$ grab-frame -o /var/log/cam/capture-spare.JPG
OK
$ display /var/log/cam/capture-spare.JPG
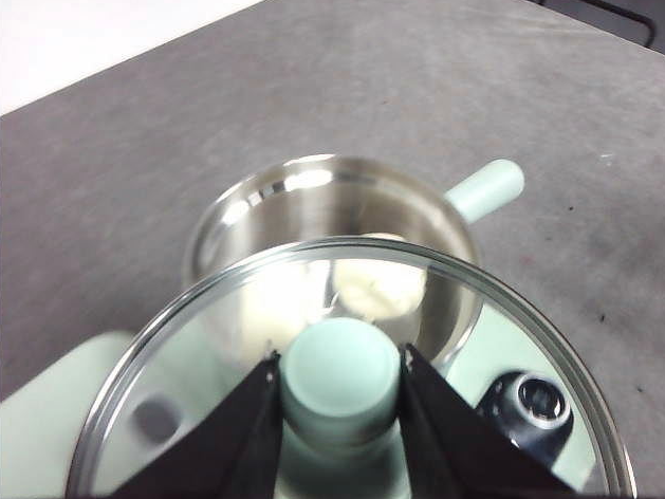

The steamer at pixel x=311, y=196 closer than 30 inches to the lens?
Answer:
yes
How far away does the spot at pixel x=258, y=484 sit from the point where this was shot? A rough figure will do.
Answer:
4 inches
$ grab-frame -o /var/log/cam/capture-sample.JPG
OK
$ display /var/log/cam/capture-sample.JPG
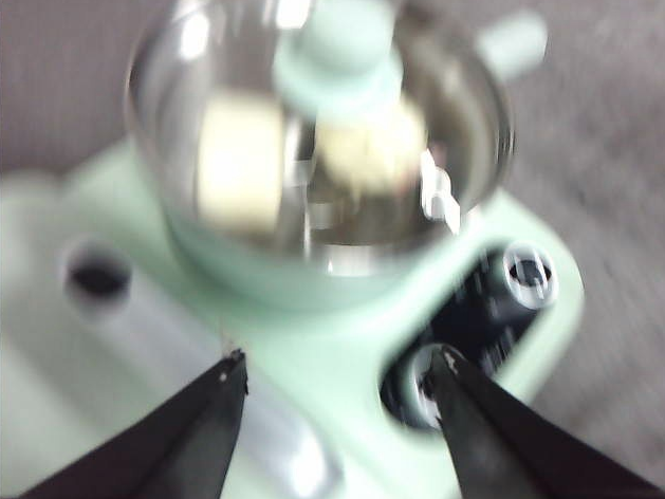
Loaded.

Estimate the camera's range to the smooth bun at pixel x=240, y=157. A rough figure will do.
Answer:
8 inches
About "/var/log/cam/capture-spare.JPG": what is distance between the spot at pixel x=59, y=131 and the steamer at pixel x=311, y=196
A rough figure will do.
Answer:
14 inches
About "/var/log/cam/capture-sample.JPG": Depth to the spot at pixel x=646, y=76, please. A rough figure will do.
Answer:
18 inches
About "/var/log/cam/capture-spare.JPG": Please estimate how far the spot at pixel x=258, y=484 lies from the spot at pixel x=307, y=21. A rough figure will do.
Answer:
27 inches
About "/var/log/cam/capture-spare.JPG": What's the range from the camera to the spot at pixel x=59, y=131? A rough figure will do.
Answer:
21 inches
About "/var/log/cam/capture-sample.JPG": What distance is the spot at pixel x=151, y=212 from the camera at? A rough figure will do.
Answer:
10 inches
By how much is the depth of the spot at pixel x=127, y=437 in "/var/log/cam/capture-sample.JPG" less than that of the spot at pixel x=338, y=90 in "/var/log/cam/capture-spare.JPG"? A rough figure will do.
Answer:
20 inches
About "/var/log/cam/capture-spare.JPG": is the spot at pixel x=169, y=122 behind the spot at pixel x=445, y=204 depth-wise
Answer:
yes
